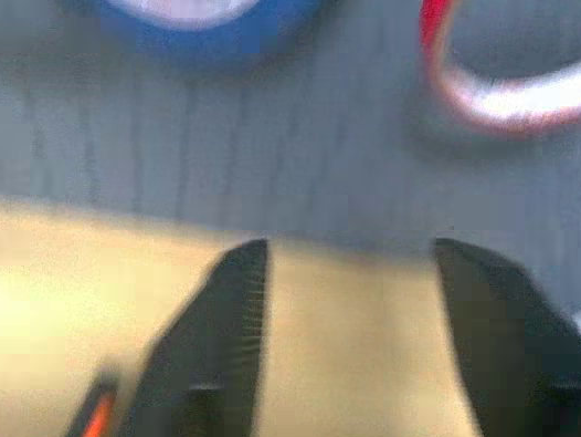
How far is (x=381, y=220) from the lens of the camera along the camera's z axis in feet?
0.882

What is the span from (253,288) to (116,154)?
172 millimetres

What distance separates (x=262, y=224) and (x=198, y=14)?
0.135m

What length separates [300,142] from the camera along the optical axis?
22.2 centimetres

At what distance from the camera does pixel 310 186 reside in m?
0.246

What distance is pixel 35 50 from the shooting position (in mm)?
182

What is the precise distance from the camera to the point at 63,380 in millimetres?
213

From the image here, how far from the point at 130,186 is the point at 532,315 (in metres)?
0.218

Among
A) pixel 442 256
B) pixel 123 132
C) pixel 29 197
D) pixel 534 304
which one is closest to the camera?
pixel 534 304

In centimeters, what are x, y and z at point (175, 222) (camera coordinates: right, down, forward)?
(-7.0, 0.3, 26.7)

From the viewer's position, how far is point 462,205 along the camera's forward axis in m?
0.258

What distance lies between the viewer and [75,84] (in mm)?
195

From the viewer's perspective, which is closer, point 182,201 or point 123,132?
point 123,132

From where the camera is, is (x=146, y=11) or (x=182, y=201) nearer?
(x=146, y=11)

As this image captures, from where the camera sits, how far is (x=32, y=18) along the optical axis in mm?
172

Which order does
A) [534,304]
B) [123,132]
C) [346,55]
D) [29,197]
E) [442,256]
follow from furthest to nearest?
[29,197]
[123,132]
[346,55]
[442,256]
[534,304]

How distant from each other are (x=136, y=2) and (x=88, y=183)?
113 millimetres

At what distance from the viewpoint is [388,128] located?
216 mm

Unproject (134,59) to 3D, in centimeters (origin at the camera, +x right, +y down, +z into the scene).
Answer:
(-6.6, -6.7, 18.5)

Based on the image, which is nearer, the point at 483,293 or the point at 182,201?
the point at 483,293

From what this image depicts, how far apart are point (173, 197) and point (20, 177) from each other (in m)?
0.080

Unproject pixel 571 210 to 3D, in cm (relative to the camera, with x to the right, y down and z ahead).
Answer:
(17.4, -0.5, 26.1)
